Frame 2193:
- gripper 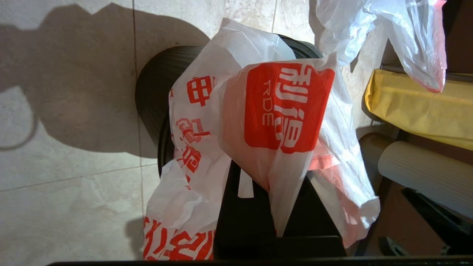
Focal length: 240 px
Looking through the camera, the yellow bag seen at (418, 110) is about 726 mm away.
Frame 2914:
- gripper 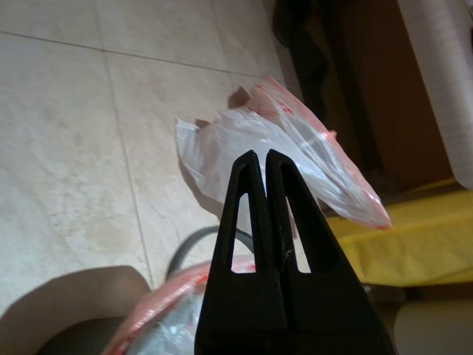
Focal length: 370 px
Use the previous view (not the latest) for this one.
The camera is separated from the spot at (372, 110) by 840 mm.
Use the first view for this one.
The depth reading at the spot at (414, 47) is 554 mm.
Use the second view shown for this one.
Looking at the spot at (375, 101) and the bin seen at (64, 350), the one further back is the spot at (375, 101).
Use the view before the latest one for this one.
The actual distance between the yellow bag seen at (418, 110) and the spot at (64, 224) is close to 959 mm.
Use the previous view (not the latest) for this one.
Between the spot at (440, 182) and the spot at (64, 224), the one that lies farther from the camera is the spot at (440, 182).
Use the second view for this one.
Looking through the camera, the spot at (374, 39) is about 1087 mm away.
